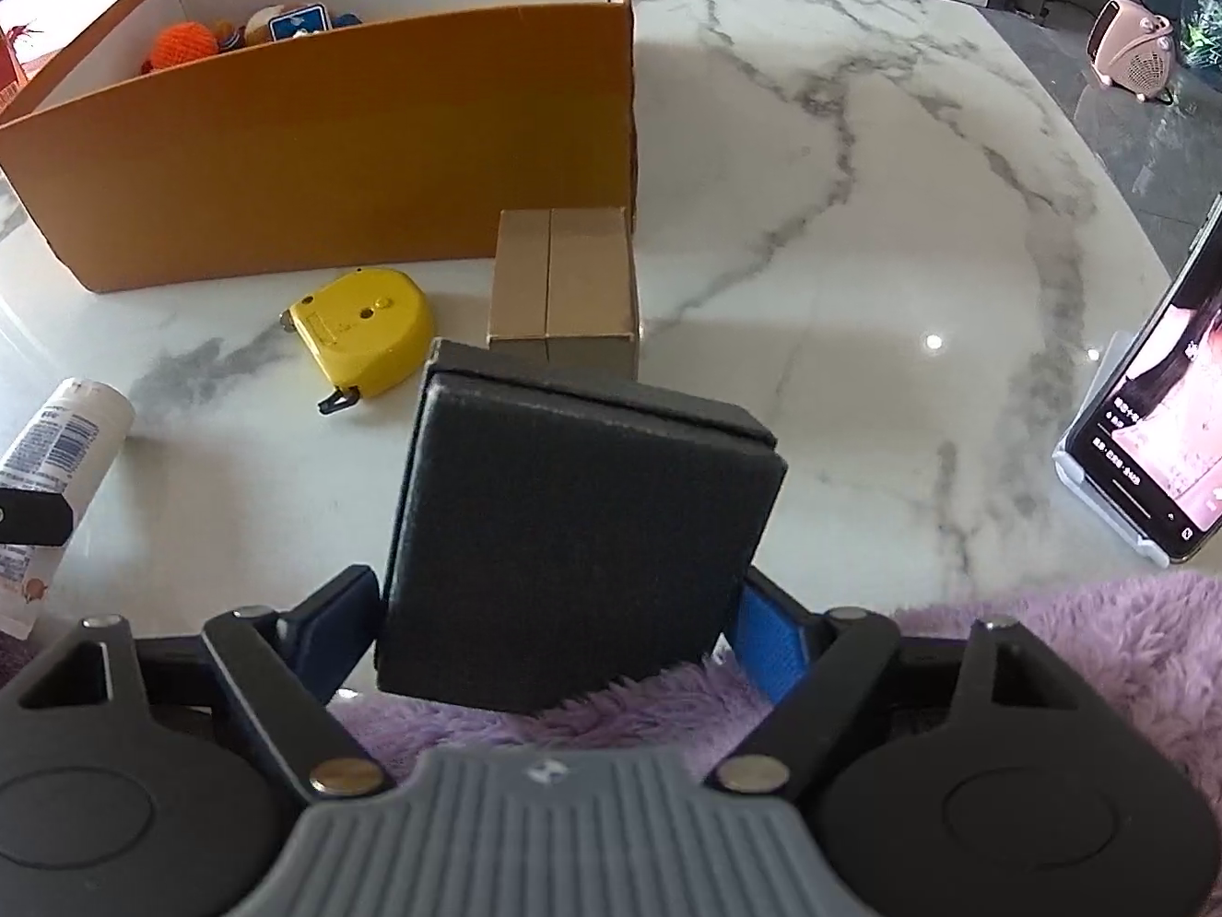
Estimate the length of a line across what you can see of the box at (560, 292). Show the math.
Actual size ~ 4.5 cm
Edge pixels: (492, 292), (636, 292)
Size in the image = 636 - 492 = 144 px
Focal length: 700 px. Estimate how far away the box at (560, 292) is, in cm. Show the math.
Distance from the camera = focal length * actual size / size in the image = 700 * 4.5 / 144 = 21.9 cm
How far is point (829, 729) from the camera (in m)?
0.06
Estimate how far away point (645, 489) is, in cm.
11.7
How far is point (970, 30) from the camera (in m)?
0.45
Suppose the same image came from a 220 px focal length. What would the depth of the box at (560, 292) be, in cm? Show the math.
Distance from the camera = focal length * actual size / size in the image = 220 * 4.5 / 144 = 6.9 cm
